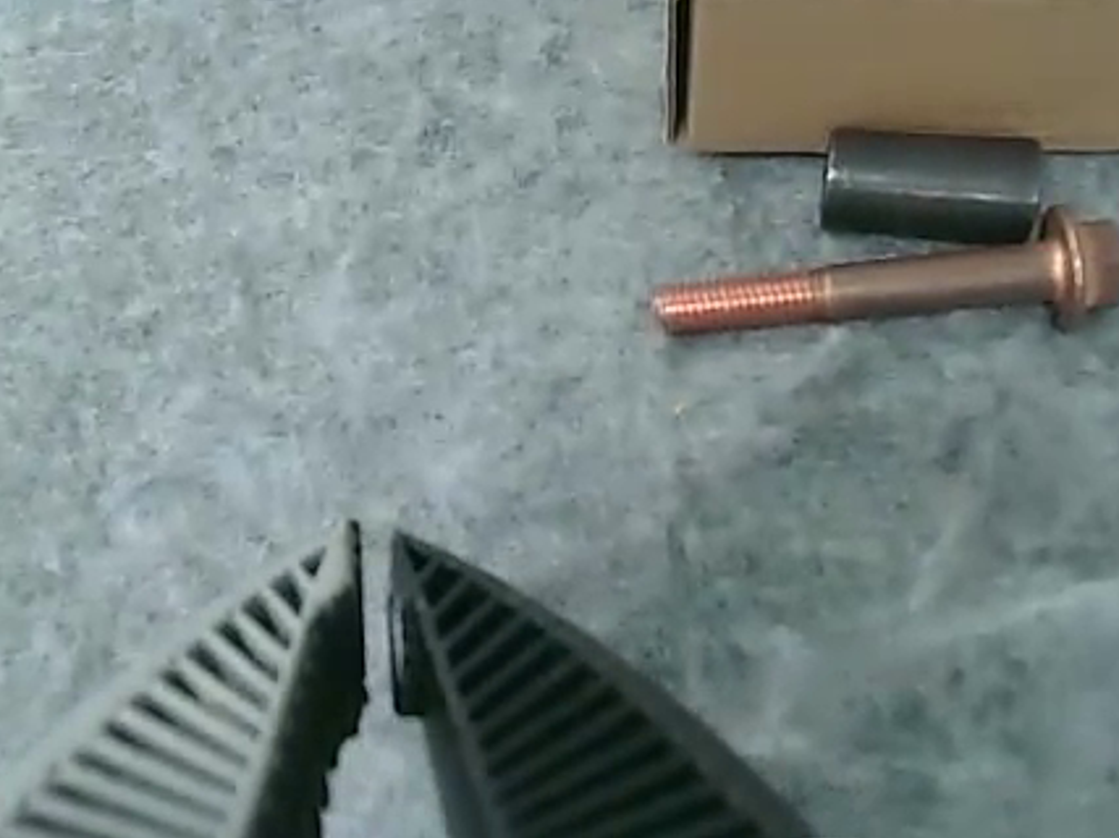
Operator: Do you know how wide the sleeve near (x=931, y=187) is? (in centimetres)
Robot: 1.8
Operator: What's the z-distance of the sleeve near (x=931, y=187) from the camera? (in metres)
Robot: 0.205
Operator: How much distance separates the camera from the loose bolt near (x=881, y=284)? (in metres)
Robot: 0.201
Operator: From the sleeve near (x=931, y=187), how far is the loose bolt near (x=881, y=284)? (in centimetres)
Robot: 2.0
